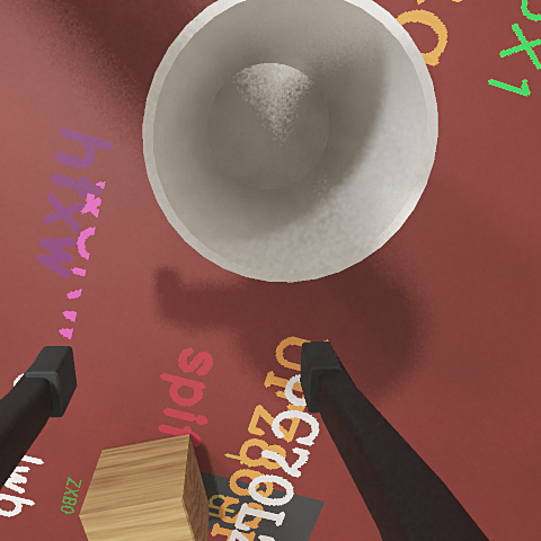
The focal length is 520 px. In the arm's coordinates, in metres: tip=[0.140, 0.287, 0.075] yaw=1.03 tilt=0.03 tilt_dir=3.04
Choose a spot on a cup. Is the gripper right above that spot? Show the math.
Cup: at (290, 134)
Going straight down, the gripper lands at: (203, 259)
Error right in the image ≈ 0.041 m
Error up in the image ≈ 0.058 m
Image right, in the arm's axes = (cos(yaw), sin(yaw)) = (cos(1.03), sin(1.03)) = (0.515, 0.857)
Image up, in the arm's axes = (-sin(yaw), cos(yaw)) = (-0.857, 0.515)
Move = error right · image right + error up · image up = 0.041 · (0.515, 0.857) + 0.058 · (-0.857, 0.515) = (-0.029, 0.065) m
Goal = tip + move = (0.140, 0.287) + (-0.029, 0.065) = (0.111, 0.352) m
Length of the move = √((-0.029)² + 0.065²) = 0.071 m
Lined up (within 0.02 m)? 0.071 ≥ 0.02, so no
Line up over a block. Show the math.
Block: at (147, 494)
Going straight down, the gripper lands at: (203, 259)
Error right in the image ≈ -0.027 m
Error up in the image ≈ -0.101 m
Image right, in the arm's axes = (cos(yaw), sin(yaw)) = (cos(1.03), sin(1.03)) = (0.515, 0.857)
Image up, in the arm's axes = (-sin(yaw), cos(yaw)) = (-0.857, 0.515)
Move = error right · image right + error up · image up = -0.027 · (0.515, 0.857) + (-0.101) · (-0.857, 0.515) = (0.073, -0.075) m
Goal = tip + move = (0.140, 0.287) + (0.073, -0.075) = (0.213, 0.212) m
Length of the move = √(0.073² + (-0.075)²) = 0.105 m
Lined up before moving (within 0.02 m)? 0.105 ≥ 0.02, so no
